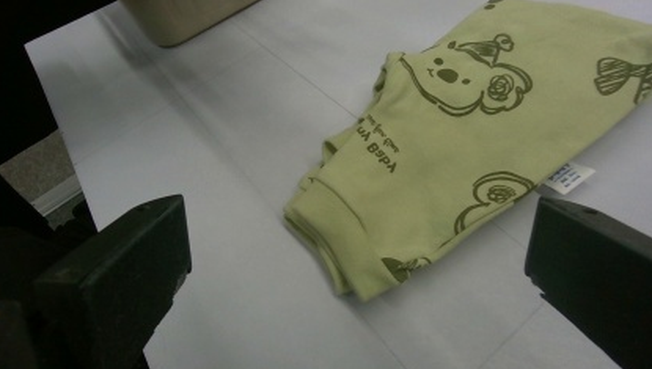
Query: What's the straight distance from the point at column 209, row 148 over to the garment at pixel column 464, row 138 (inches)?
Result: Close to 7.3 inches.
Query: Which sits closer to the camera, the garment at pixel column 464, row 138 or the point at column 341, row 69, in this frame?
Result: The garment at pixel column 464, row 138, it seems.
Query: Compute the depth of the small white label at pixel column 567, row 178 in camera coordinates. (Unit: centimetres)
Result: It's roughly 19.3 centimetres from the lens.
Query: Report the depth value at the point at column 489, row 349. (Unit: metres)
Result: I'd say 0.166 metres.
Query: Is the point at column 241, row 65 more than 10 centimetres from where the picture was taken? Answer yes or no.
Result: yes
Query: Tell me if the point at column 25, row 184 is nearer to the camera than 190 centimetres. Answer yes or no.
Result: yes
